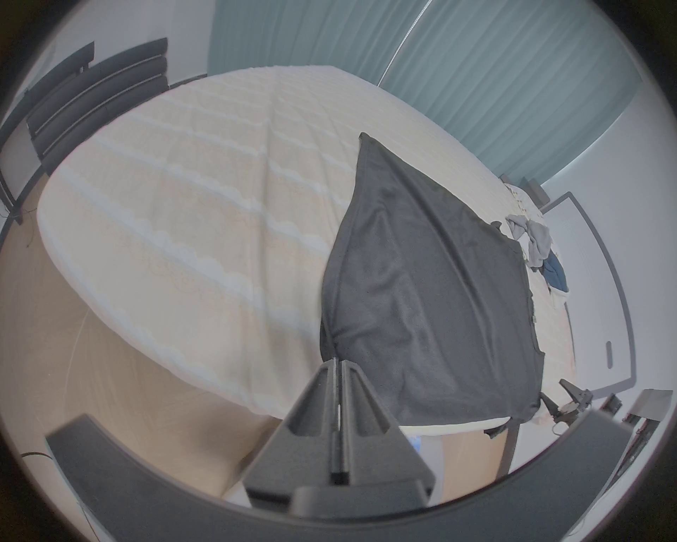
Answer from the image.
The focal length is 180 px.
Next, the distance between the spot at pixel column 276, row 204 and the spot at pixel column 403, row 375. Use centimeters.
about 21.1 cm
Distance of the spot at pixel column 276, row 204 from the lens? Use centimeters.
about 18.1 cm
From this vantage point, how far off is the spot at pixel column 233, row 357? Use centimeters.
about 11.8 cm
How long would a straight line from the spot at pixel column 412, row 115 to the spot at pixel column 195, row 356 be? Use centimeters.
about 109.4 cm
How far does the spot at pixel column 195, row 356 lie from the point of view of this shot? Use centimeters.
about 10.9 cm
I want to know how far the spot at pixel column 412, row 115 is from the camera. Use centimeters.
about 67.1 cm
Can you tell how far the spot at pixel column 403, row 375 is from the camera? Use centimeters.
about 15.1 cm
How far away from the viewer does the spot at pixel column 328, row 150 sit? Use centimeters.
about 25.7 cm
